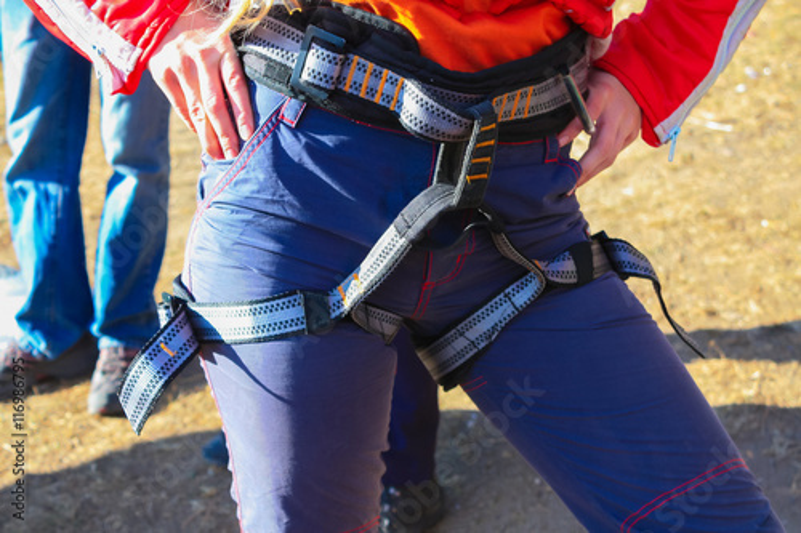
1. Along the viewing direction, how far away is the webbing strap @ 279,311?
45.3 inches
2. Along the viewing direction, how far away is the blue trousers @ 519,384?
48.4 inches
3. Along the viewing direction, how far away is the gray webbing @ 394,85?
45.1 inches
